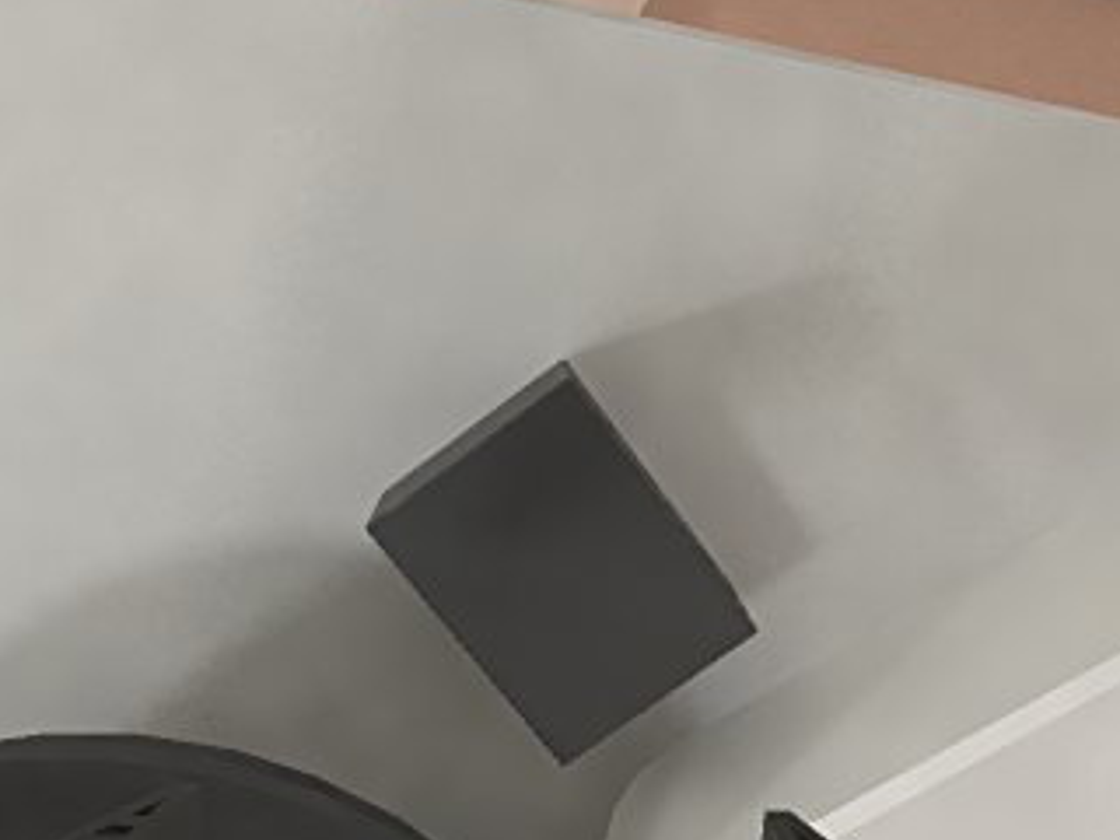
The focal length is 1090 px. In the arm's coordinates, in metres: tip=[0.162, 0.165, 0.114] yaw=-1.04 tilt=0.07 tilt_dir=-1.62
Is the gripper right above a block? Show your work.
Block: pixel (561, 565)
Going straight down, the gripper lands at: (494, 640)
Offset right in the image ≈ 0.011 m
Offset up in the image ≈ 0.015 m
Image right, in the arm's axes = (cos(yaw), sin(yaw)) = (cos(-1.04), sin(-1.04)) = (0.506, -0.862)
Image up, in the arm's axes = (-sin(yaw), cos(yaw)) = (0.862, 0.506)
Move = offset right × image right + offset up × image up = 0.011 × (0.506, -0.862) + 0.015 × (0.862, 0.506) = (0.018, -0.002) m
New position = tip + move = (0.162, 0.165) + (0.018, -0.002) = (0.180, 0.163) m
Distance to move = √(0.018² + (-0.002)²) = 0.018 m
Lined up (within 0.02 m)? 0.018 < 0.02, so yes
